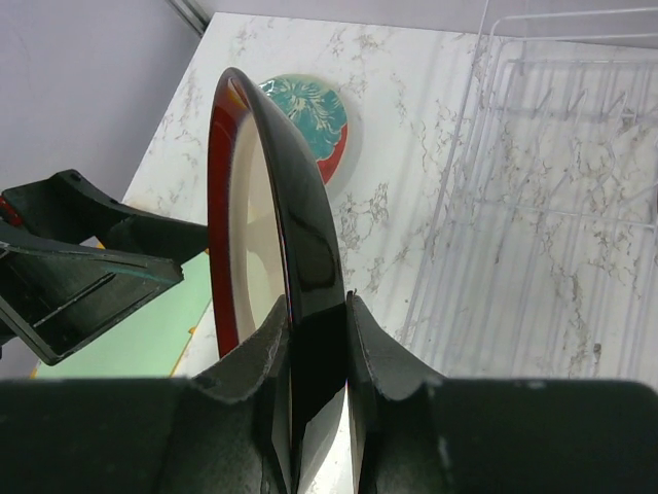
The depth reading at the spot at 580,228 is 40 centimeters.
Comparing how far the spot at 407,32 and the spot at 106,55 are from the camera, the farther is the spot at 106,55.
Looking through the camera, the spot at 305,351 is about 11 centimeters away.
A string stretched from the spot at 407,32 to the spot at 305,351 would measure 55 centimeters.
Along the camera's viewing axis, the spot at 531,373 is 39 centimeters out.
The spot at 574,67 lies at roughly 45 centimeters from the camera.
